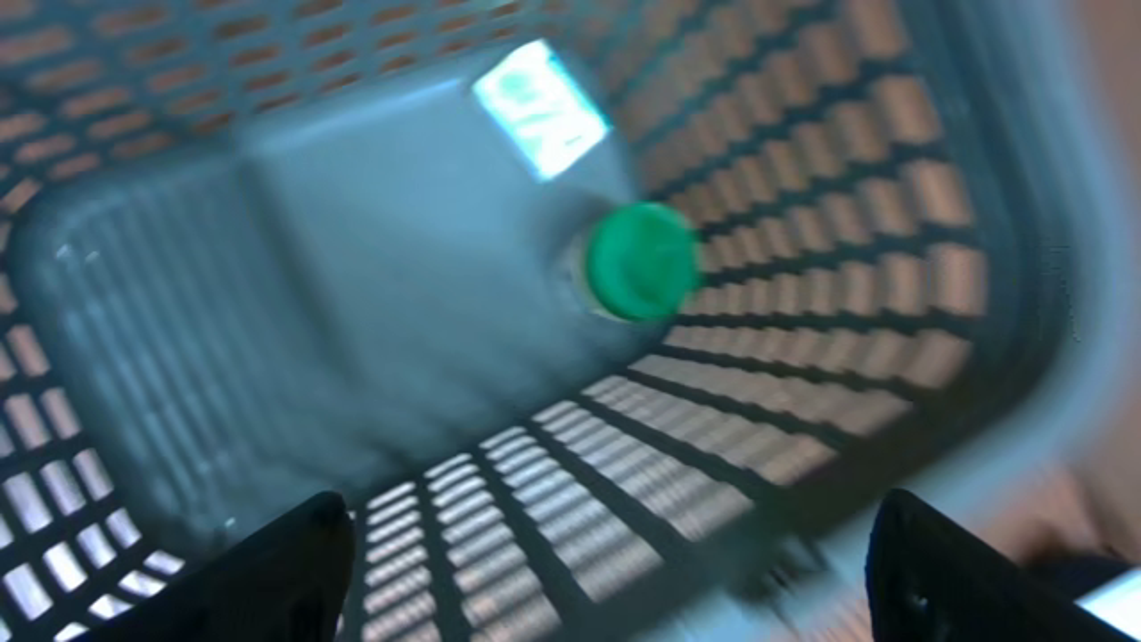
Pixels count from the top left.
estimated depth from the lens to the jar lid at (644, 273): 32.3 cm
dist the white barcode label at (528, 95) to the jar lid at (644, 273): 16.0 cm
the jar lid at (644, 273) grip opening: 6.4 cm
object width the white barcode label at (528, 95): 8.2 cm
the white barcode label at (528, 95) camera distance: 39.1 cm
